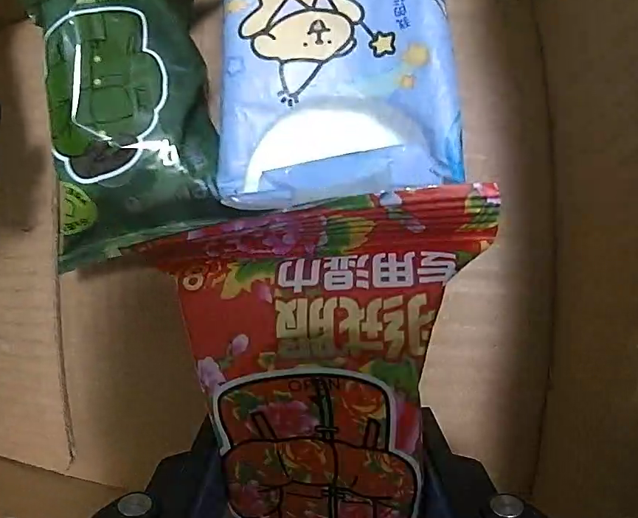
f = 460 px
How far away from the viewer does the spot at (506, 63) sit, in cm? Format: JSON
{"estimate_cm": 14.2}
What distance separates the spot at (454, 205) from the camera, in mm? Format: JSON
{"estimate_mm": 76}
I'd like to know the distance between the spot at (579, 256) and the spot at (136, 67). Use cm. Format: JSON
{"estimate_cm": 14.6}
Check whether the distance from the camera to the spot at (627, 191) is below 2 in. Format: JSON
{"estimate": false}
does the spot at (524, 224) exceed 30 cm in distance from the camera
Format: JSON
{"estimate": false}
